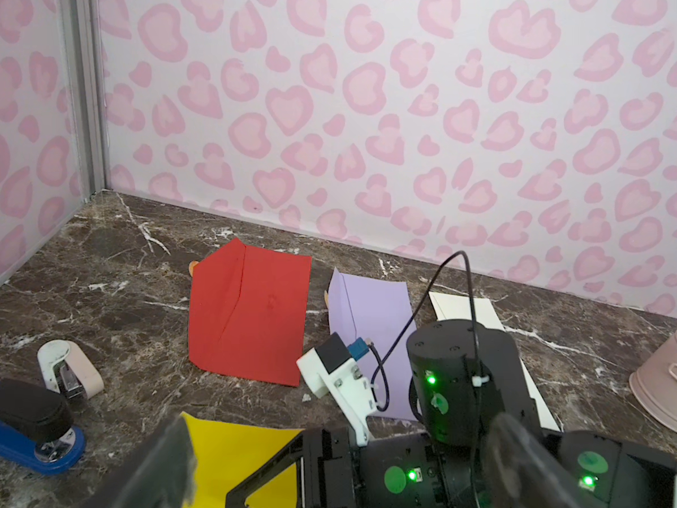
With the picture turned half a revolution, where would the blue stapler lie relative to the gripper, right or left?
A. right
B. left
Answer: A. right
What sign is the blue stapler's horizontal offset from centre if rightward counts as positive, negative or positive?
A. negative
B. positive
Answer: A. negative
